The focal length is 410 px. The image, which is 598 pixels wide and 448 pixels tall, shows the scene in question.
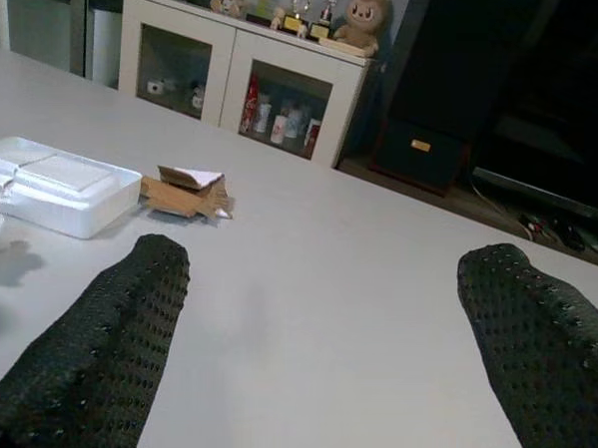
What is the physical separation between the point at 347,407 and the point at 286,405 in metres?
0.042

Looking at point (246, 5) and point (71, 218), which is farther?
point (246, 5)

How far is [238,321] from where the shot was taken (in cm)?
30.5

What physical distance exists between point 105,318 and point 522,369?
0.077 meters

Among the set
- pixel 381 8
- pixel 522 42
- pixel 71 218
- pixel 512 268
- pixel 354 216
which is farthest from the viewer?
pixel 381 8

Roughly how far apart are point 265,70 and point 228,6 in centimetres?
35.2

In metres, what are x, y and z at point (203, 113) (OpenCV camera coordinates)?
(-0.277, -0.319, 1.162)

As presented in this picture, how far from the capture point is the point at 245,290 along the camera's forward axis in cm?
34.0

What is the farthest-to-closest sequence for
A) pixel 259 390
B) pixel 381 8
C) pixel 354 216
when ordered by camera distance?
1. pixel 381 8
2. pixel 354 216
3. pixel 259 390

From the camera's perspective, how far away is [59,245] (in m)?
0.327

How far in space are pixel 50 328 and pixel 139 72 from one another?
129.4 cm

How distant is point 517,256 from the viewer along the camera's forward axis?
8.8 centimetres

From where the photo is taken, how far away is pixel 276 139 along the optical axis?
1166 mm

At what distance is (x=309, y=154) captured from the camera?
1143mm

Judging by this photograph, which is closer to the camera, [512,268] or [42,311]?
[512,268]

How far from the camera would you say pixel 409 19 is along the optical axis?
117.4cm

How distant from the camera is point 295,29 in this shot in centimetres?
123.0

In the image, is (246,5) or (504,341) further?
(246,5)

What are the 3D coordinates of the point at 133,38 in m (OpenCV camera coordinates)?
(-0.473, -0.529, 1.143)

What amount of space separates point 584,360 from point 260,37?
1102mm

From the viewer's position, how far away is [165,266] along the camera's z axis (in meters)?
0.083

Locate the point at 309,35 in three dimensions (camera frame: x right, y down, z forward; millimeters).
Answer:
(33, -577, 1233)

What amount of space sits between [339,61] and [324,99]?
0.355 ft
